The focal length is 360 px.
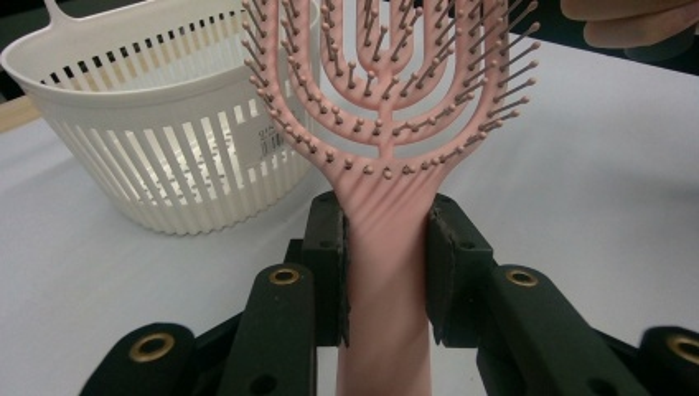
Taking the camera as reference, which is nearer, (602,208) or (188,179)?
(188,179)

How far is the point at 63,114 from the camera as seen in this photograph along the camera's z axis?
15.5cm

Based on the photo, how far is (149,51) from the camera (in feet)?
0.745

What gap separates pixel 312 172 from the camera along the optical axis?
26.6 centimetres

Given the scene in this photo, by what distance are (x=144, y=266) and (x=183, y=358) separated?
0.179m

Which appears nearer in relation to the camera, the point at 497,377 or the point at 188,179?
the point at 497,377

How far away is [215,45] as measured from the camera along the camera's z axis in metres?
0.262

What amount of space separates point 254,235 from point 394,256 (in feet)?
0.523

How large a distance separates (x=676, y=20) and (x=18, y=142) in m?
0.429

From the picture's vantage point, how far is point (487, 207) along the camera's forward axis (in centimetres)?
24.7

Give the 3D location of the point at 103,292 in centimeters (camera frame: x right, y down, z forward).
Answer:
(-13.6, 5.2, 19.5)

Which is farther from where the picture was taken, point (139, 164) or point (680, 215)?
point (680, 215)

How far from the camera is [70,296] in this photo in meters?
0.193

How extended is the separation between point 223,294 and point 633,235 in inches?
10.19

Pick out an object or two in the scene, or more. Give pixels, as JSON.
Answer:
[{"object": "pink vented plastic hairbrush", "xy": [388, 108]}]

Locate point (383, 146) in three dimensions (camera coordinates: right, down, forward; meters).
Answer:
(0.007, -0.012, 0.080)

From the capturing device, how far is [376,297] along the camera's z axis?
0.274ft

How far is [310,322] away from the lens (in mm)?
58
